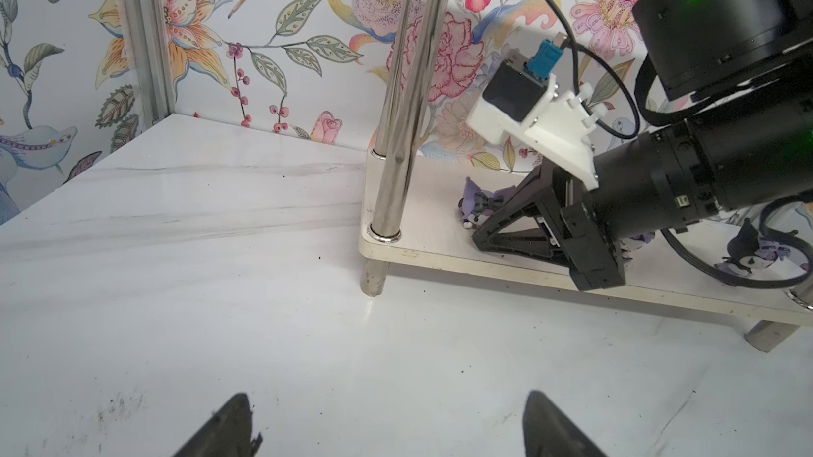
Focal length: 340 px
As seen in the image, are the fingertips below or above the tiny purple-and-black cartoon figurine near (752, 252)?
In the image, the fingertips are below the tiny purple-and-black cartoon figurine near (752, 252).
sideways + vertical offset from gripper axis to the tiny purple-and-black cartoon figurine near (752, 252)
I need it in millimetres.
The gripper should go 359 millimetres to the right and 83 millimetres down.
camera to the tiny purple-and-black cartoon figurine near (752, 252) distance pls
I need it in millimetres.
It's about 326 millimetres away.
